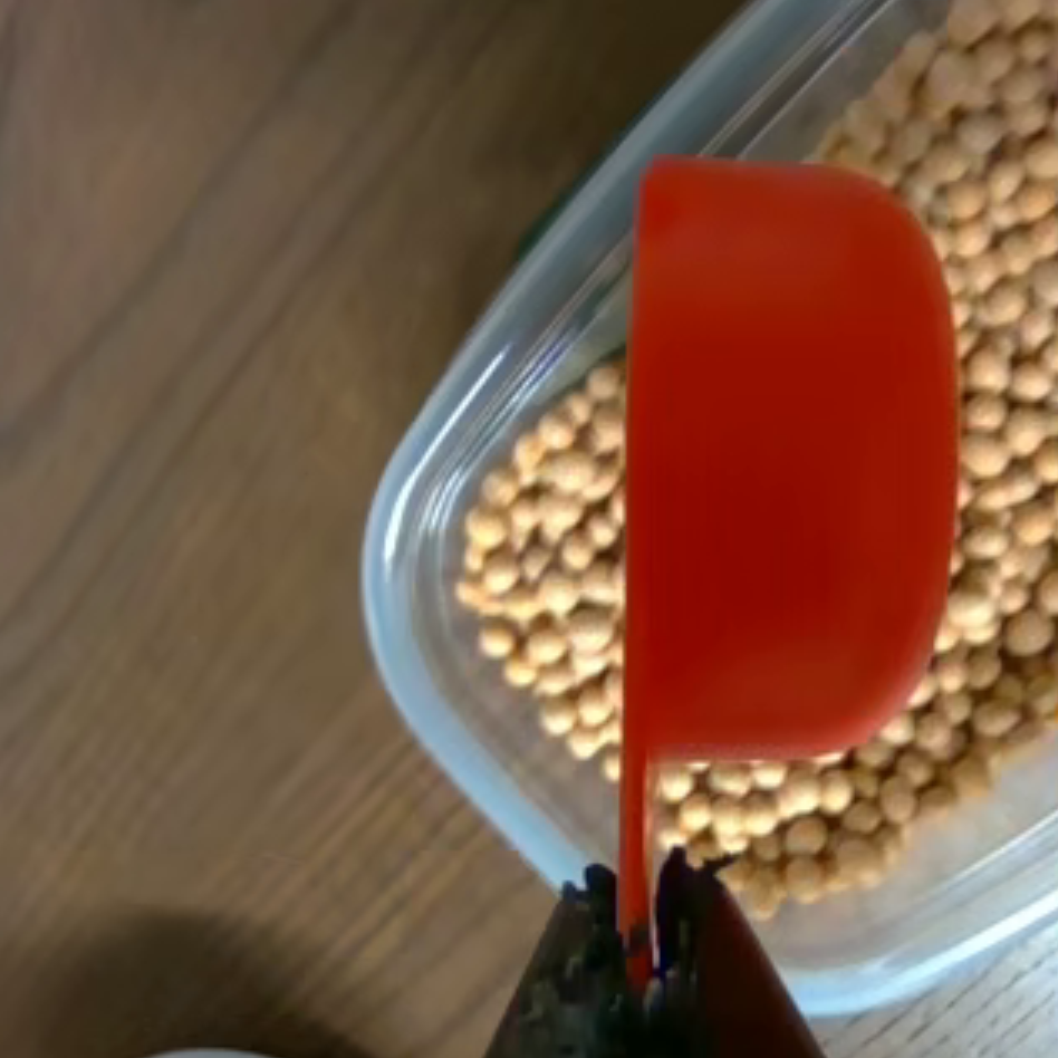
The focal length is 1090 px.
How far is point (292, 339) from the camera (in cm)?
24.3
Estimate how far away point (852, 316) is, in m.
0.09
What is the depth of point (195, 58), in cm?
23.2
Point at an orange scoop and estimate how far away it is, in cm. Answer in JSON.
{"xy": [795, 410], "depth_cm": 9.2}
